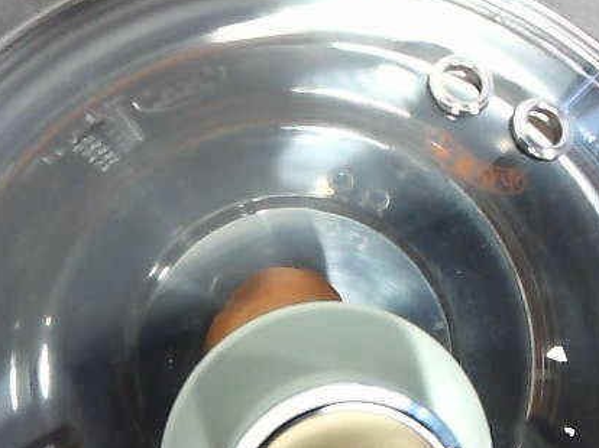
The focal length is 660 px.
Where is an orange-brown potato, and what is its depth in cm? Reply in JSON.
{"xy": [281, 286], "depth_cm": 23.2}
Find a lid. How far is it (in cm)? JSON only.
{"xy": [455, 88], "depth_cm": 16.6}
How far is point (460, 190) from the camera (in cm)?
25.8
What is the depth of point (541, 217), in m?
0.210
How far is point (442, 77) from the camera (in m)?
0.165
